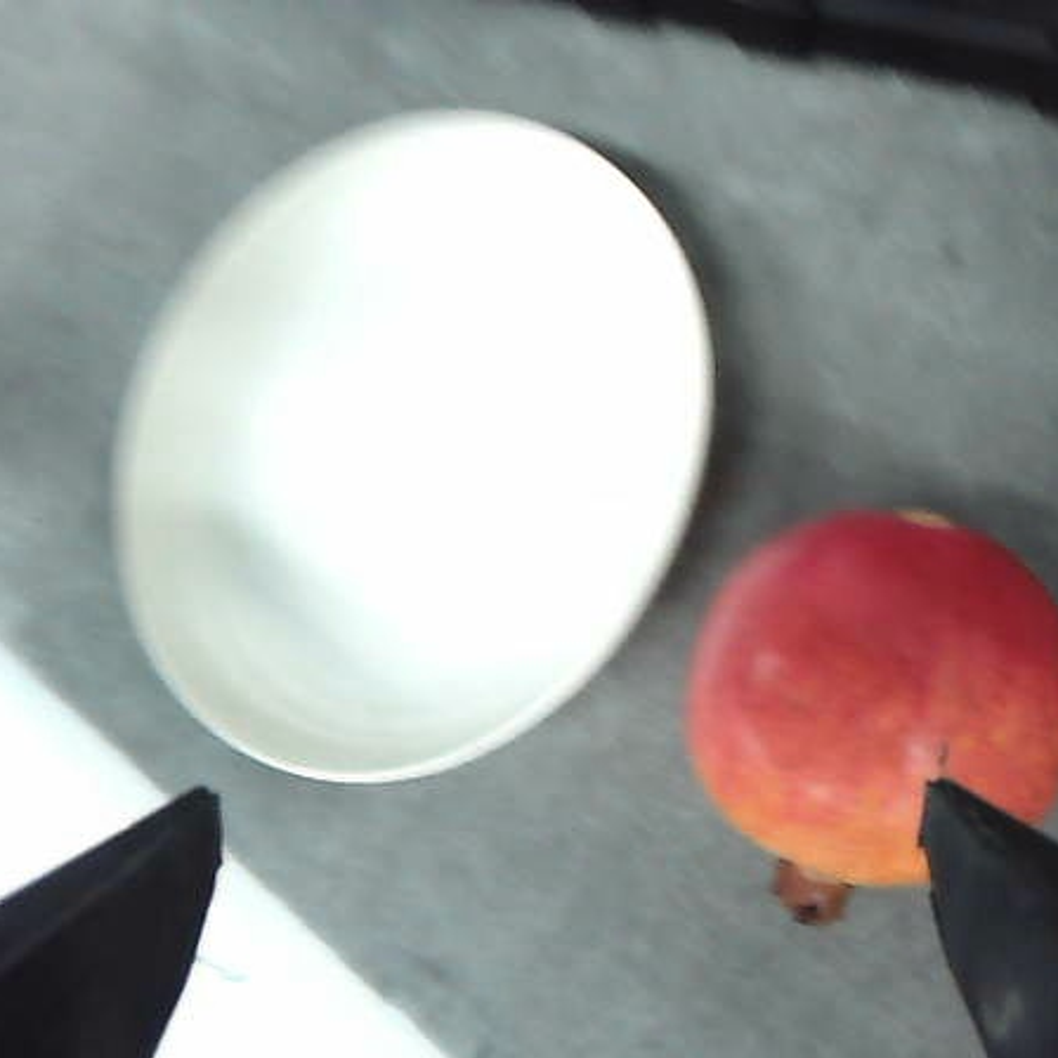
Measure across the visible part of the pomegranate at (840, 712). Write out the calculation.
Physical size ≈ 7.7 cm
Opposite edges: (705, 783), (1053, 602)
Apparent size = √((1053 − 705)² + (783 − 602)²) = 392 px
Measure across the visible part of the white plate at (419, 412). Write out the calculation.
Physical size ≈ 20.3 cm
Opposite edges: (255, 757), (566, 136)
Apparent size = √((566 − 255)² + (757 − 136)²) = 695 px
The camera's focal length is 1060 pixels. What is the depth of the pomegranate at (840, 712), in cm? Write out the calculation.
Distance = focal length × physical size ÷ apparent size = 1060 × 7.7 ÷ 392 = 20.8 cm
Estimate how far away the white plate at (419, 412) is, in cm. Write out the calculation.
Distance = focal length × physical size ÷ apparent size = 1060 × 20.3 ÷ 695 = 31.0 cm
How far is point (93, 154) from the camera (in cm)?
43.4
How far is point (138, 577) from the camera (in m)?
0.35
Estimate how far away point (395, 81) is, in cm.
37.6
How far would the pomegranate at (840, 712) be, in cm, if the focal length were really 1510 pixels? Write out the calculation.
Distance = focal length × physical size ÷ apparent size = 1510 × 7.7 ÷ 392 = 29.7 cm
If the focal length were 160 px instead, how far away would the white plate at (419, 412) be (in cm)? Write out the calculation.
Distance = focal length × physical size ÷ apparent size = 160 × 20.3 ÷ 695 = 4.7 cm
